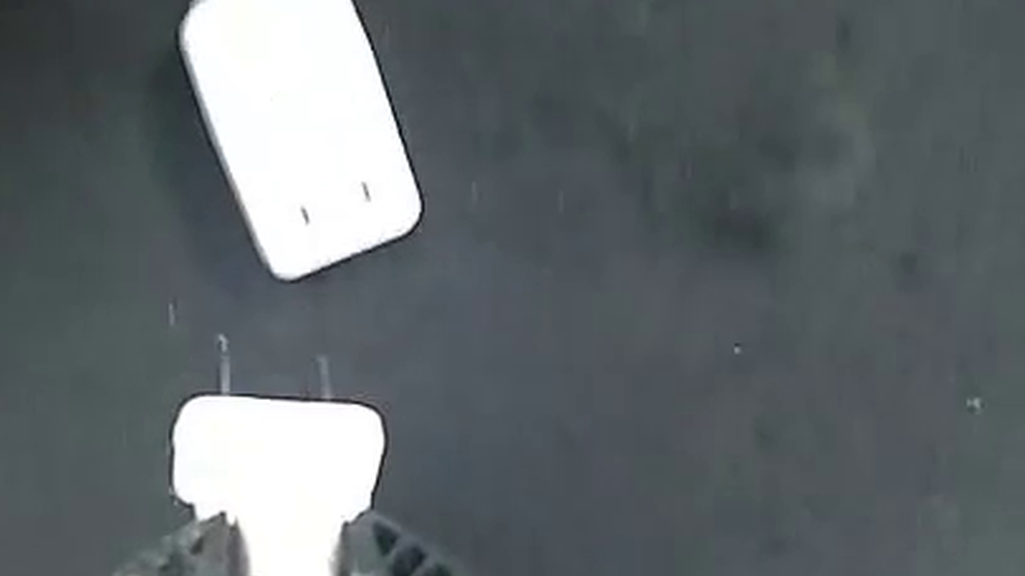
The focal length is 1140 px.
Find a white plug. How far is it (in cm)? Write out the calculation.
Pixel: (276, 41)
Edges: (211, 129), (378, 63)
Span in the image = √((378 − 211)² + (129 − 63)²) = 180 px
Physical span ≈ 3.2 cm
Distance = focal length × physical span / span in the image = 1140 × 3.2 / 180 = 20.3 cm
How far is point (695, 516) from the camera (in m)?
0.270
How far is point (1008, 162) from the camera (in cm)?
26.4
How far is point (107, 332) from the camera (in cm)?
22.2
